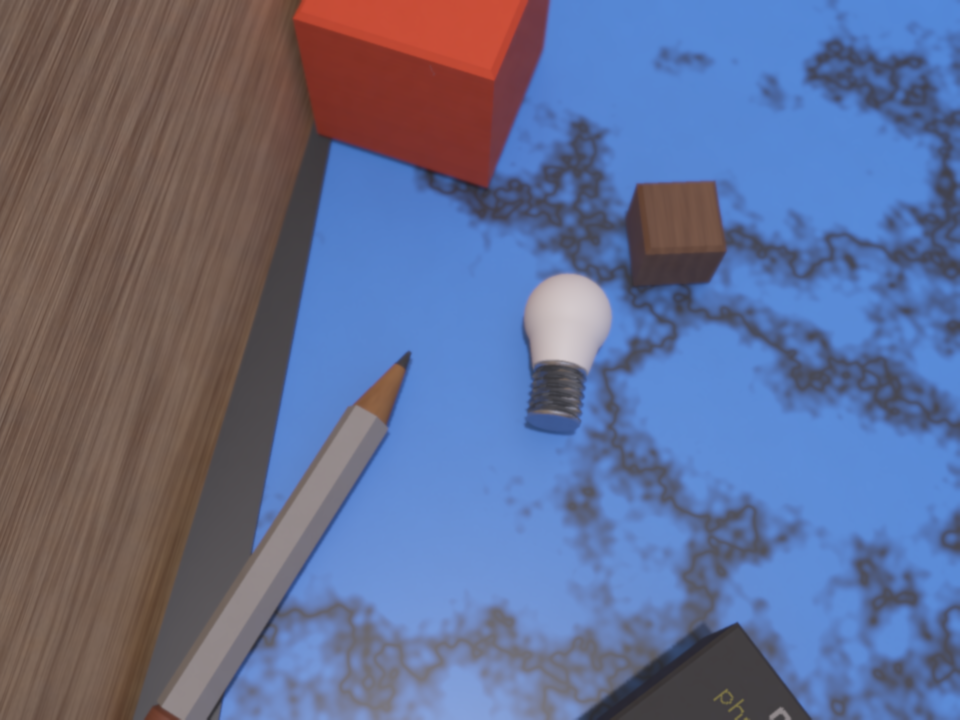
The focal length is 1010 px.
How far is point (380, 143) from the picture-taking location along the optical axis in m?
0.24

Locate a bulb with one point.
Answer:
(563, 347)

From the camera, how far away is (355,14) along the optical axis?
8.13 inches

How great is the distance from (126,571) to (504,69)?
0.403 ft

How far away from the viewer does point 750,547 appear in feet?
0.70

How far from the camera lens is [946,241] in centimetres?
24.2

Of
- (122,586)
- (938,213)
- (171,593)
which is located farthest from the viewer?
(938,213)

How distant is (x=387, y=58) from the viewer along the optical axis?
20.9cm

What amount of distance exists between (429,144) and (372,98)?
1.7 centimetres

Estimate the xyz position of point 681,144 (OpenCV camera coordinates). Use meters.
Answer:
(0.050, -0.053, 0.250)

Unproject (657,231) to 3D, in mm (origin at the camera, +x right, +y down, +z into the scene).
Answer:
(39, -28, 221)

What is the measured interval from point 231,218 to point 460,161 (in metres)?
0.06

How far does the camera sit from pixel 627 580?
21.1 cm

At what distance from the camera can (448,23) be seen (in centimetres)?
20.6

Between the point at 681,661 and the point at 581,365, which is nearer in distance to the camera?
the point at 681,661

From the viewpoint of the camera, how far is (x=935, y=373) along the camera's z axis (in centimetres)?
23.0

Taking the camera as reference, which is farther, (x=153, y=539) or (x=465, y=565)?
(x=465, y=565)

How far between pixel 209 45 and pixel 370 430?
82mm
